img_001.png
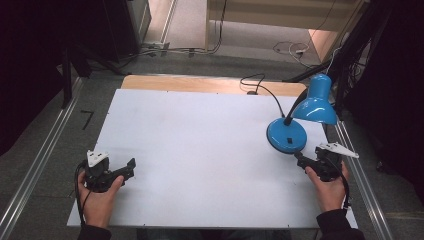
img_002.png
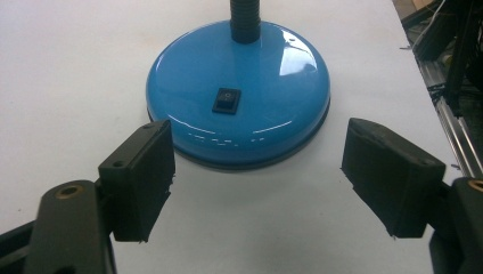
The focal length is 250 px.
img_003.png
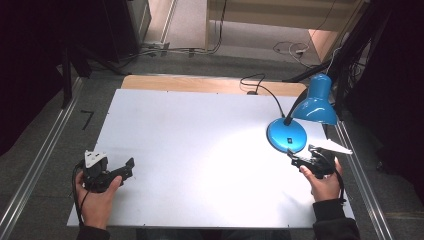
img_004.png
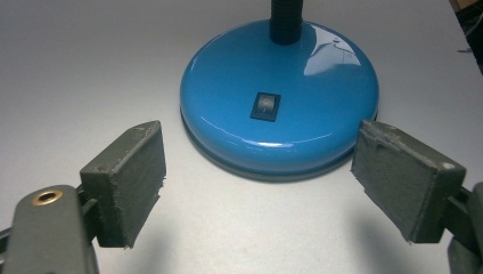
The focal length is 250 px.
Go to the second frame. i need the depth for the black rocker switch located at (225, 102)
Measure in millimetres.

about 164 millimeters

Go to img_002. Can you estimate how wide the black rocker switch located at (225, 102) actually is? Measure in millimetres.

about 15 millimeters

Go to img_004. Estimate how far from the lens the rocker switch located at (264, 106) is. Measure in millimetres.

about 154 millimeters

